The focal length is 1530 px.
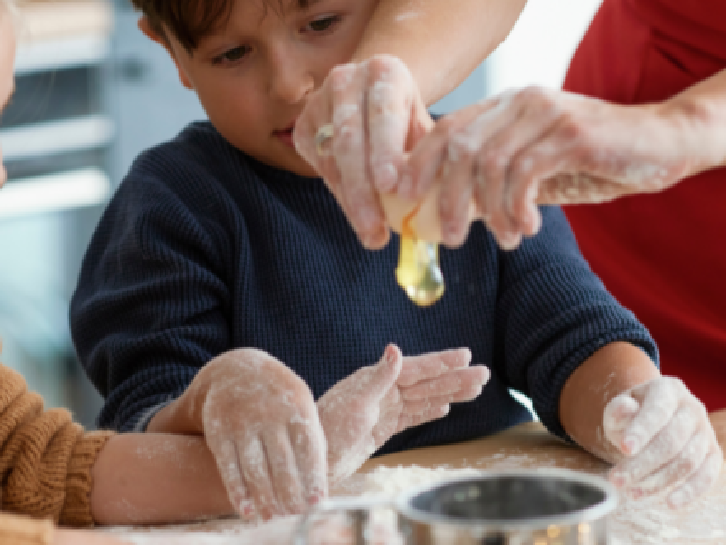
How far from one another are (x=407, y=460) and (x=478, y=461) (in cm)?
6

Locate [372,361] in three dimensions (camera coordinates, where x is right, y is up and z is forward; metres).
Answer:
(0.01, -0.09, 1.48)

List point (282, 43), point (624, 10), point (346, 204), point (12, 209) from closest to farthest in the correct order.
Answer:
point (346, 204)
point (282, 43)
point (624, 10)
point (12, 209)

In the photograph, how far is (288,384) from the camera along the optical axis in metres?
1.16

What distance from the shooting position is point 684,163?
3.41ft

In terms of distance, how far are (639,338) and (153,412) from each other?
453 mm

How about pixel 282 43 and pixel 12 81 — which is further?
pixel 282 43

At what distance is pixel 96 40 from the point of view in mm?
3136

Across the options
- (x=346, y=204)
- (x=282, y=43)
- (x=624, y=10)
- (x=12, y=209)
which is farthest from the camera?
(x=12, y=209)

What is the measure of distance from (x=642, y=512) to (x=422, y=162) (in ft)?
1.07

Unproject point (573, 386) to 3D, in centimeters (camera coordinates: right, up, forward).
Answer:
(19, -10, 138)

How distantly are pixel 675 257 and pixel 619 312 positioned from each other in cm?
21

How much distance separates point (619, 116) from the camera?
102 cm

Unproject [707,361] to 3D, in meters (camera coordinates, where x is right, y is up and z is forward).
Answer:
(0.37, -0.10, 1.64)

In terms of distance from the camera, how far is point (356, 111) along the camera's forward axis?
107 cm

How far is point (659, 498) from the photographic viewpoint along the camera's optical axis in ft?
3.75

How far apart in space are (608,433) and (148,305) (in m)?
0.47

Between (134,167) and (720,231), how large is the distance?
0.61 m

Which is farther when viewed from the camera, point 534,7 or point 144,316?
point 534,7

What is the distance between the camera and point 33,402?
1260 millimetres

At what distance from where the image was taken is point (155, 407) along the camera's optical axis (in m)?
1.34

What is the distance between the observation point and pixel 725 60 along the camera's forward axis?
1.56 metres

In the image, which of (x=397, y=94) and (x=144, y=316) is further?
(x=144, y=316)
